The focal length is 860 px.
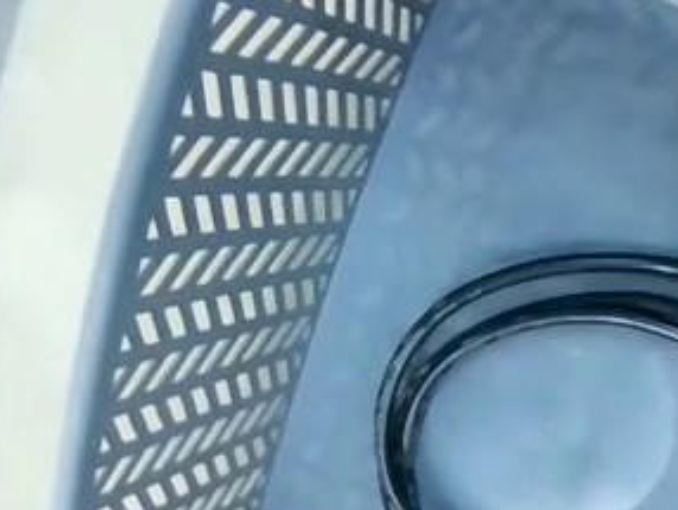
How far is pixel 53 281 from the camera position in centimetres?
169.9

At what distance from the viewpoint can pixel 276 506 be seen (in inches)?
14.21

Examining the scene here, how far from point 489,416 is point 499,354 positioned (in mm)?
24

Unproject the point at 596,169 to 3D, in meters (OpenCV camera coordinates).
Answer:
(0.086, -0.030, 0.283)

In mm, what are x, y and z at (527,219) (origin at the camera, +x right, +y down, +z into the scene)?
(65, -13, 296)

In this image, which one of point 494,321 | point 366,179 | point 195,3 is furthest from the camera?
point 366,179

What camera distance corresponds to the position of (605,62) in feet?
0.912

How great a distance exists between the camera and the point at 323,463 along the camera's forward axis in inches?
13.65

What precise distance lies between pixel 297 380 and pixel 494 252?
9.9 cm

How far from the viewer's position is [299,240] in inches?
11.99

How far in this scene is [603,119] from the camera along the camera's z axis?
0.280m

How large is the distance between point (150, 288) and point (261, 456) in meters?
0.127

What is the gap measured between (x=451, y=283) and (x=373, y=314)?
0.114 feet

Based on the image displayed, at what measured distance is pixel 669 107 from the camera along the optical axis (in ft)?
0.883

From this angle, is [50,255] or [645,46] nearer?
[645,46]

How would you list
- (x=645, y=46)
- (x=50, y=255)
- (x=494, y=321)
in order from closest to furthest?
1. (x=645, y=46)
2. (x=494, y=321)
3. (x=50, y=255)

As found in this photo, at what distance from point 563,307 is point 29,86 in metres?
1.624

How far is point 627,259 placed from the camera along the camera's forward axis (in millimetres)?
275

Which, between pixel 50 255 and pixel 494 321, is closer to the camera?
pixel 494 321

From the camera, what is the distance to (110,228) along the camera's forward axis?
0.230m

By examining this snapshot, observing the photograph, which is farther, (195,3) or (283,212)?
(283,212)

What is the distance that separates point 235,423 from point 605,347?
0.455ft

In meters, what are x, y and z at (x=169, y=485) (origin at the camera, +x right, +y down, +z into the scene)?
(-0.062, 0.079, 0.295)
